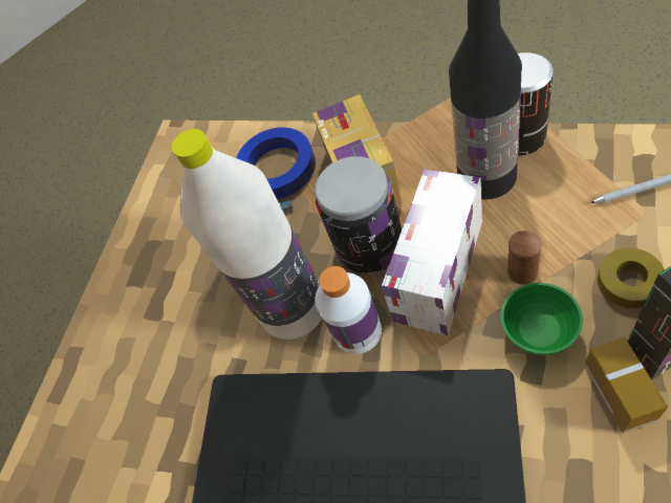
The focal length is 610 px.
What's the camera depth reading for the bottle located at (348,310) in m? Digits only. 0.631
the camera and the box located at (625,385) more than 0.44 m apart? Yes
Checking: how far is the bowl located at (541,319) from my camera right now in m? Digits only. 0.680
